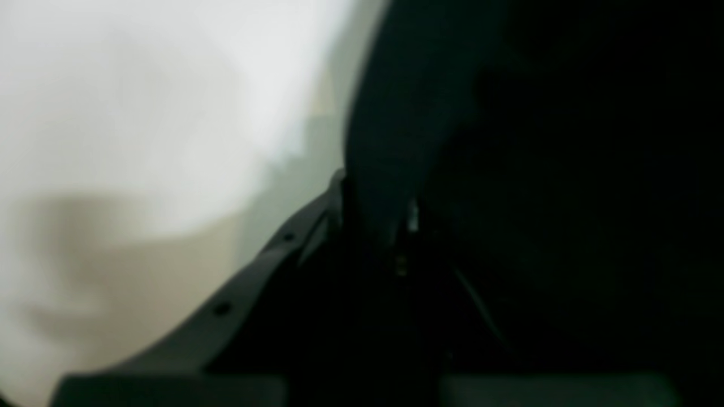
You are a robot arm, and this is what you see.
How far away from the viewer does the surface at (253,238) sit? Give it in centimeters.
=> 14.0 centimeters
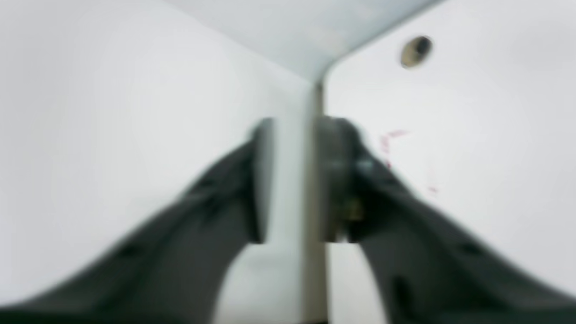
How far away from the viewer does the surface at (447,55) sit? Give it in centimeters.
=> 46.9 centimeters
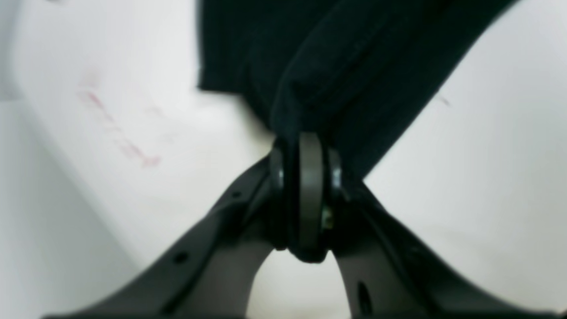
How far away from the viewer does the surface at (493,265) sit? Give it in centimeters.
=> 19.0 centimeters
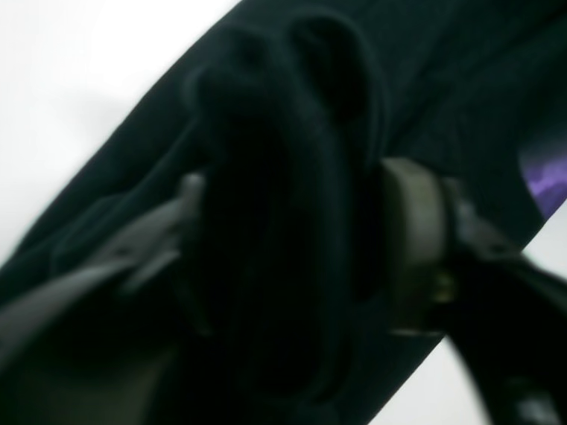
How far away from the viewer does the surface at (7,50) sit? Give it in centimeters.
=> 16.8 centimeters
